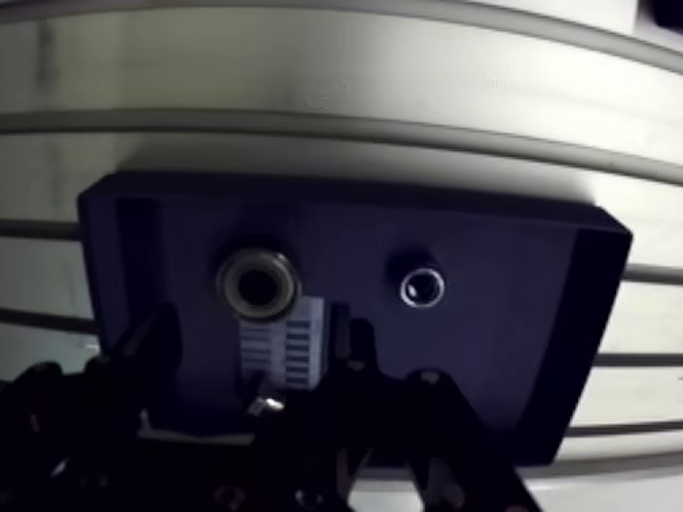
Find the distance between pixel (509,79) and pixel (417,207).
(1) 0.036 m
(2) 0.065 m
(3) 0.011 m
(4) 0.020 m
(2) 0.065 m
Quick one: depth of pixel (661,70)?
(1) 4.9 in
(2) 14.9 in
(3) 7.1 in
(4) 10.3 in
(3) 7.1 in
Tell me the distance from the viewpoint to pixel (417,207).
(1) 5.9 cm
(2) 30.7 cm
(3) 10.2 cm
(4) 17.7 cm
(4) 17.7 cm
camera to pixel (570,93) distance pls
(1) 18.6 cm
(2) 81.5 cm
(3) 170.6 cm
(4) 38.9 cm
(1) 18.6 cm
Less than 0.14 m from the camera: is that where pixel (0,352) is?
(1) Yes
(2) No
(2) No
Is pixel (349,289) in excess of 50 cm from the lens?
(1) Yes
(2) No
(2) No
